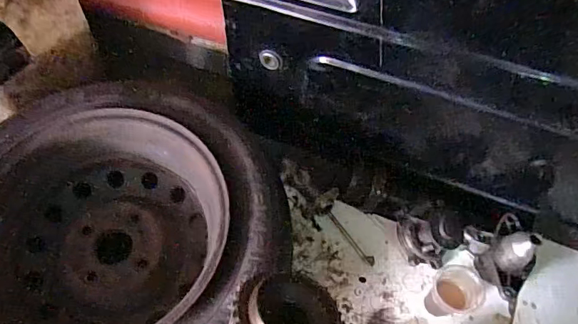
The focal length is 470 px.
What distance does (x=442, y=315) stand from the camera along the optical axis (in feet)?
2.467

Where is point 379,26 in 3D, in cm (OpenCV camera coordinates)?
(10.7, -16.5, 60.7)

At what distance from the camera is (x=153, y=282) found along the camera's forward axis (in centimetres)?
70.1

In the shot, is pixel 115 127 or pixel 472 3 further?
pixel 115 127

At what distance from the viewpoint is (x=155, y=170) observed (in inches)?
30.67

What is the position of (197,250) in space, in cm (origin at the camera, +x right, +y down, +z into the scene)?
(-15.4, 14.7, 75.4)

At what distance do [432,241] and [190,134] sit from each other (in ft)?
1.359

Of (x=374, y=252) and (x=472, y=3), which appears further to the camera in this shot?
(x=374, y=252)

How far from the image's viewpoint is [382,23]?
603mm

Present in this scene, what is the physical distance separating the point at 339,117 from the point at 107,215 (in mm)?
416

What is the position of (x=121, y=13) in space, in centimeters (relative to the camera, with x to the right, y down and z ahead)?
(-32.3, -28.3, 88.3)

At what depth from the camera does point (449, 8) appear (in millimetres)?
574

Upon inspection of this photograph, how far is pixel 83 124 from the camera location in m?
0.736

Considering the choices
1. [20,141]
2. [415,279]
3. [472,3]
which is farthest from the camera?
[415,279]

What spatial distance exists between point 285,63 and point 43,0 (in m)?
0.402

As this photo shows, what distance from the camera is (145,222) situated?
29.40 inches

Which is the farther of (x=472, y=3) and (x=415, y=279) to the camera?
(x=415, y=279)

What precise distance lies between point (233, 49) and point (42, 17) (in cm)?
32.2

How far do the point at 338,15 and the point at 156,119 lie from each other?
0.307m

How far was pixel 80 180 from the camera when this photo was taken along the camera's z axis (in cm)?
73.5

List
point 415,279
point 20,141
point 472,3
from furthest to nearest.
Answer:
point 415,279
point 20,141
point 472,3

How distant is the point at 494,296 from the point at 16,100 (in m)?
0.840

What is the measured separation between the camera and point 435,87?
2.098 ft
